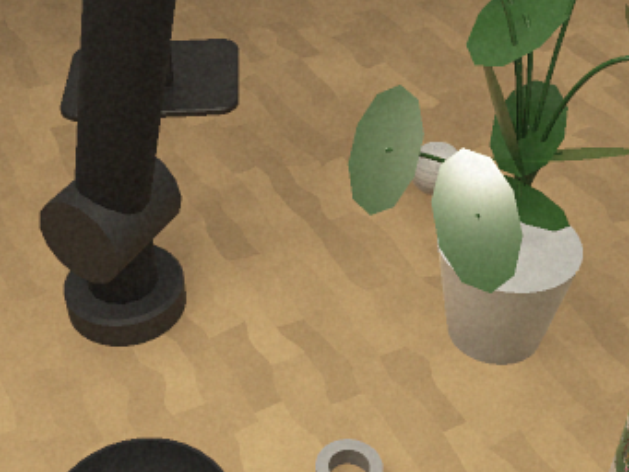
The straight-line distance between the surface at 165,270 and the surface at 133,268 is 2.3 in.
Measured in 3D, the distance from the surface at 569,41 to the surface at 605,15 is 3.5 in.
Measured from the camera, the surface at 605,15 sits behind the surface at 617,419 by 19.8 in.
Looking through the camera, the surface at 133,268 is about 32.9 in away.
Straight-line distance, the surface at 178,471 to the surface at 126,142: 10.2 in.
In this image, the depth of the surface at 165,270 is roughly 35.1 in.
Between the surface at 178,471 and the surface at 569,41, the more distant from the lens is the surface at 569,41.
